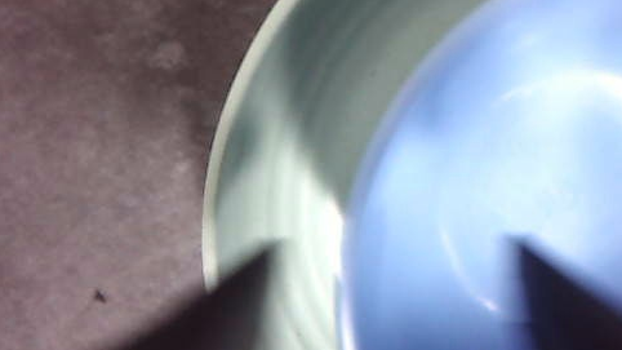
<question>how far to the plate near 297,124 from the fingertips
Roughly is fine.</question>
<answer>47 mm.</answer>
<question>The bowl near 580,190: how far in front of the fingers, along the direction the hand points? Roughly is fine.</question>
<answer>52 mm.</answer>
<question>Q: lateral offset of the bowl near 580,190 from the end effector's fingertips. Roughly is fine.</question>
<answer>Right 54 mm.</answer>
